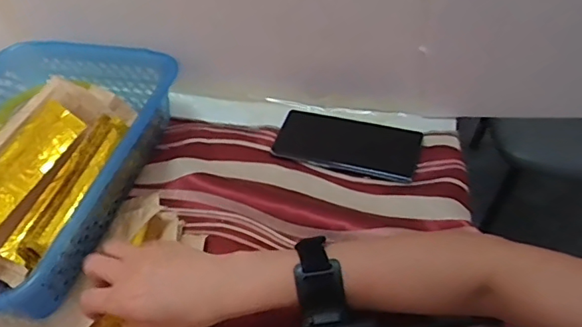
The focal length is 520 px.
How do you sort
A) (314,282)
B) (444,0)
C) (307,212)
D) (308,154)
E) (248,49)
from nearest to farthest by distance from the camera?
(314,282) → (444,0) → (307,212) → (308,154) → (248,49)

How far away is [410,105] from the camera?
623mm

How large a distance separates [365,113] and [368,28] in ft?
0.333

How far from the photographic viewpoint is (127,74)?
0.630m

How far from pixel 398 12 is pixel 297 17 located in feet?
0.529

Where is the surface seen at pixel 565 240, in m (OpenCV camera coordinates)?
(0.693, 0.193, 1.315)

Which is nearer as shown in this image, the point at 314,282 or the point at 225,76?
the point at 314,282

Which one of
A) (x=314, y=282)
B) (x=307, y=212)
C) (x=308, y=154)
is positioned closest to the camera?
(x=314, y=282)

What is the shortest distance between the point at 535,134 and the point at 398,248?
0.570 metres

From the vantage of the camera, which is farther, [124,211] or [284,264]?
[124,211]

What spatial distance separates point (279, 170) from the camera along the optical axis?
57.3 centimetres

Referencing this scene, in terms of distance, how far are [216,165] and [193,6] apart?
24.7 cm

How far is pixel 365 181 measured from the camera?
549 millimetres

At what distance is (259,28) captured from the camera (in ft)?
2.274

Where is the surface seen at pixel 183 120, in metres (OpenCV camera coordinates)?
(-0.133, -0.053, 0.640)

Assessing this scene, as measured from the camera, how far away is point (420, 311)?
431 mm

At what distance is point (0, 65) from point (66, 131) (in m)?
0.188

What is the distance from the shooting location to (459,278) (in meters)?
0.411

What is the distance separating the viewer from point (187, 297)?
0.396 m

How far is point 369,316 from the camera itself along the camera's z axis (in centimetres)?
42.4

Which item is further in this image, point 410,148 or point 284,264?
point 410,148

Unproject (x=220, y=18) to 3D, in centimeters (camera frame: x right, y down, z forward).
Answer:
(-9.5, -19.7, 71.0)

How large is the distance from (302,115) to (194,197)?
16.0 centimetres
